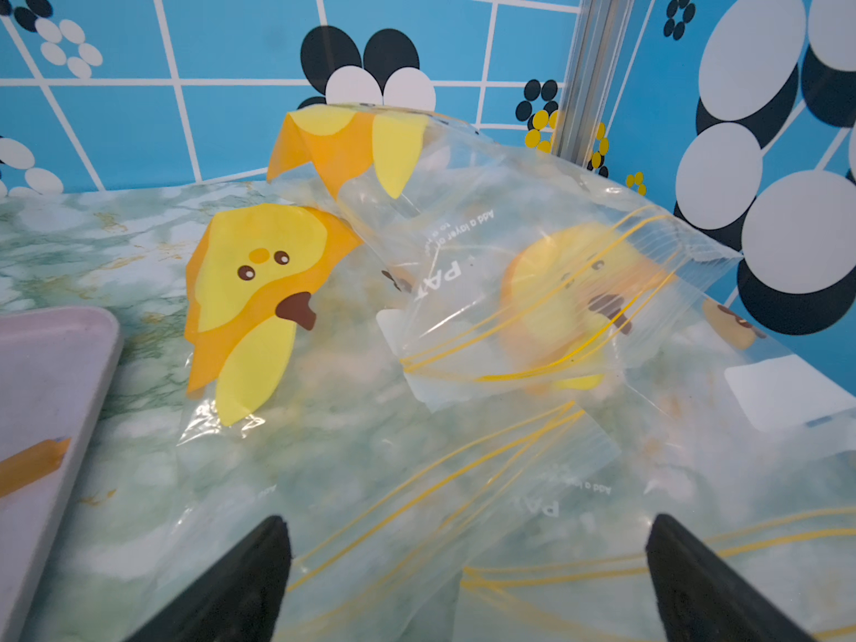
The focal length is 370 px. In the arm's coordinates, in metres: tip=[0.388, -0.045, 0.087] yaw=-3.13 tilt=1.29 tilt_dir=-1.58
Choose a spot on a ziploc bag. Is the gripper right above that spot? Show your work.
Ziploc bag: at (778, 480)
Where the gripper would land: (445, 610)
Offset right in the picture ~ 0.173 m
Offset up in the picture ~ 0.056 m
Picture right, in the arm's axes = (cos(yaw), sin(yaw)) = (cos(-3.13), sin(-3.13)) = (-1.000, -0.012)
Picture up, in the arm's axes = (-sin(yaw), cos(yaw)) = (0.012, -1.000)
Move = offset right * picture right + offset up * picture up = 0.173 * (-1.000, -0.012) + 0.056 * (0.012, -1.000) = (-0.172, -0.058) m
Goal = tip + move = (0.388, -0.045) + (-0.172, -0.058) = (0.216, -0.103) m
Length of the move = sqrt((-0.172)**2 + (-0.058)**2) = 0.182 m
Lined up (within 0.02 m)? 0.182 >= 0.02, so no
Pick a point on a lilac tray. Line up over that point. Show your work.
Lilac tray: at (56, 358)
Where the gripper would land: (445, 610)
Offset right in the picture ~ -0.213 m
Offset up in the picture ~ 0.097 m
Picture right, in the arm's axes = (cos(yaw), sin(yaw)) = (cos(-3.13), sin(-3.13)) = (-1.000, -0.012)
Picture up, in the arm's axes = (-sin(yaw), cos(yaw)) = (0.012, -1.000)
Move = offset right * picture right + offset up * picture up = -0.213 * (-1.000, -0.012) + 0.097 * (0.012, -1.000) = (0.214, -0.094) m
Goal = tip + move = (0.388, -0.045) + (0.214, -0.094) = (0.602, -0.139) m
Length of the move = sqrt(0.214**2 + (-0.094)**2) = 0.234 m
Lined up to begin with (within 0.02 m)? 0.234 >= 0.02, so no
